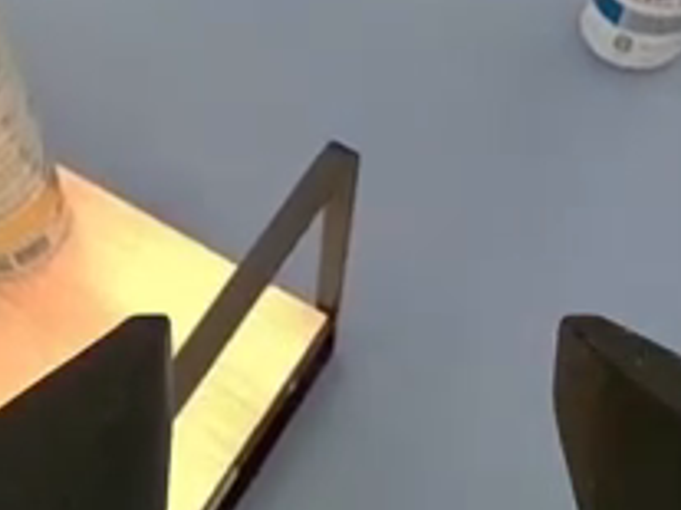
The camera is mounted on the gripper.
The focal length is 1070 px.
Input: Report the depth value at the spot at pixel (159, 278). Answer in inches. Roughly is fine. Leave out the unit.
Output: 19
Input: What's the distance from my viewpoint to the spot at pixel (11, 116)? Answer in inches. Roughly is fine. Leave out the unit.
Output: 15
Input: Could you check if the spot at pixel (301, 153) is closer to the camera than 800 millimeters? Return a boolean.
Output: true
